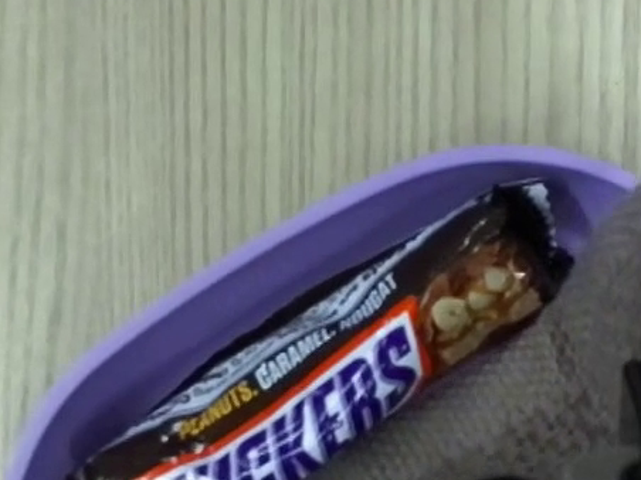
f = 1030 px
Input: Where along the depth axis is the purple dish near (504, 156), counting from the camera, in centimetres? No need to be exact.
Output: Around 22 cm.
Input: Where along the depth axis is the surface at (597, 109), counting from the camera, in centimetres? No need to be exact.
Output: Around 25 cm.
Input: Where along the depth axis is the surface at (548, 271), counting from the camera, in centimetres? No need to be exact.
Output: Around 23 cm.
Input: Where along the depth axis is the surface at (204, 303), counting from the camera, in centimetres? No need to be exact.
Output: Around 23 cm.
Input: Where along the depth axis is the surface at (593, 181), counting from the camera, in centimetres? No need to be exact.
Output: Around 22 cm.
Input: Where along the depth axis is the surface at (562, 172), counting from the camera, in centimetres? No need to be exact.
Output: Around 22 cm.
